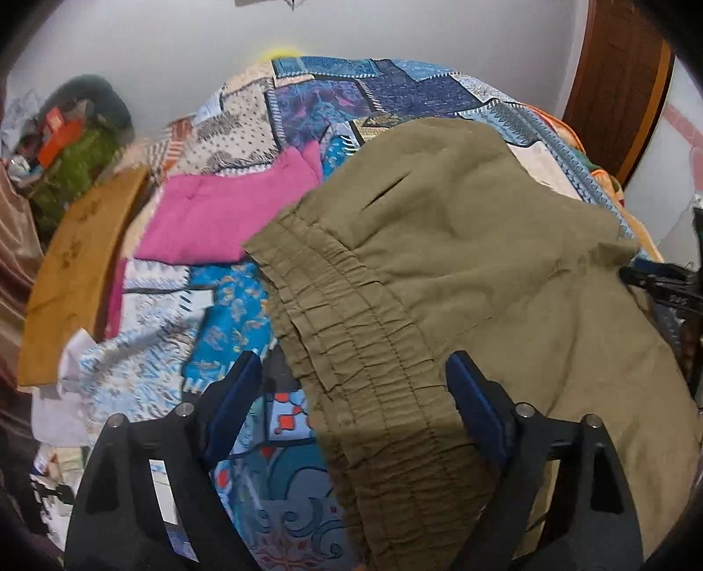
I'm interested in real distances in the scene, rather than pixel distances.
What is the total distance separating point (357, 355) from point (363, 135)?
274mm

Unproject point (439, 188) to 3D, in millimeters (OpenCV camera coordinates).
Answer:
(57, -62, 164)

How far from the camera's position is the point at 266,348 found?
0.525ft

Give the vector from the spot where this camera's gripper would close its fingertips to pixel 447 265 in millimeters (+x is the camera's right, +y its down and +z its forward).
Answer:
(51, -44, 9)

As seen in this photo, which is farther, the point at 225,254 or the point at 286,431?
the point at 225,254

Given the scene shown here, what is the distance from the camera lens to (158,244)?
256mm

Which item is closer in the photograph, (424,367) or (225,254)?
(424,367)

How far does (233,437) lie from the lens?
73 mm

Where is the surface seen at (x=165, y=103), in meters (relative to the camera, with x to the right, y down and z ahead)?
(-0.933, -0.895, 0.873)

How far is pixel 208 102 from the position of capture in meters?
0.465

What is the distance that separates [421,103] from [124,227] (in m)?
0.608

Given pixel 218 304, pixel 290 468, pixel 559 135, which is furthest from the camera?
pixel 559 135

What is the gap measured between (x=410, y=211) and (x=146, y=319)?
265mm

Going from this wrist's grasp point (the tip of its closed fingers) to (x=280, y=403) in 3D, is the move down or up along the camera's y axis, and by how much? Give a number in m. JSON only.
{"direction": "down", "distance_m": 0.029}

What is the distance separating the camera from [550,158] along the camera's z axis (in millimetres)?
309

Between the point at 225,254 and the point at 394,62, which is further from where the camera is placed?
the point at 394,62

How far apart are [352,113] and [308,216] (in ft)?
1.116

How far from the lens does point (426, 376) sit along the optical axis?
0.105m

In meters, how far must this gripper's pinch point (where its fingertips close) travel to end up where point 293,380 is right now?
0.037

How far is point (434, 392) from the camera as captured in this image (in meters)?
0.099

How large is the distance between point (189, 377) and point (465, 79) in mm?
698

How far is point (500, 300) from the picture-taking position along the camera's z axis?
0.122 meters

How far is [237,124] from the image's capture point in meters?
0.411

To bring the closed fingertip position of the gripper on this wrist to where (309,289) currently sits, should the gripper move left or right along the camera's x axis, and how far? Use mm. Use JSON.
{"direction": "left", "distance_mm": 24}

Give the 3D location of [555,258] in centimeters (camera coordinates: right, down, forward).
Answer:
(12.4, -1.5, 13.1)

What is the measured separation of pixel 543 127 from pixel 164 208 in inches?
25.82

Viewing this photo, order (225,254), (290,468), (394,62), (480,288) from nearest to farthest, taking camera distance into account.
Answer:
(290,468) → (480,288) → (225,254) → (394,62)
